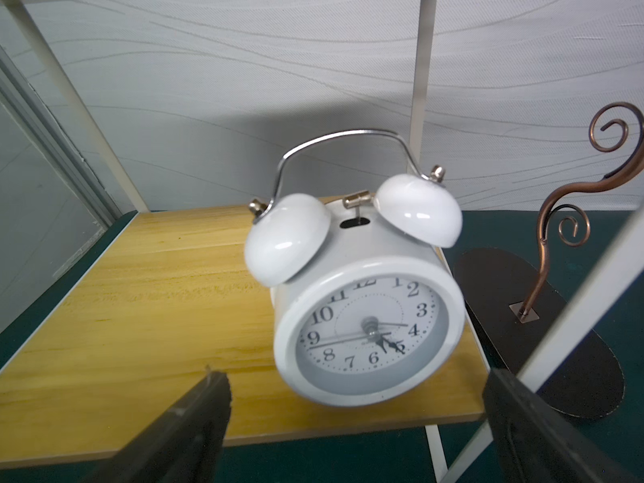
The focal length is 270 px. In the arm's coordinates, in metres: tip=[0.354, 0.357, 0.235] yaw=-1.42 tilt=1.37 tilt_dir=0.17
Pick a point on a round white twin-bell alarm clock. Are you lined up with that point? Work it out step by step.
Round white twin-bell alarm clock: at (366, 296)
Where the gripper would land if it went straight down: (367, 451)
Offset right in the image: about 0.004 m
Offset up in the image: about 0.033 m
Image right, in the arm's axes = (cos(yaw), sin(yaw)) = (cos(-1.42), sin(-1.42)) = (0.150, -0.989)
Image up, in the arm's axes = (-sin(yaw), cos(yaw)) = (0.989, 0.150)
Move = offset right * image right + offset up * image up = 0.004 * (0.150, -0.989) + 0.033 * (0.989, 0.150) = (0.033, 0.001) m
Target = tip + move = (0.354, 0.357) + (0.033, 0.001) = (0.387, 0.358) m
Length of the move = sqrt(0.033^2 + 0.001^2) = 0.033 m
Lined up (within 0.02 m)? 0.033 >= 0.02, so no
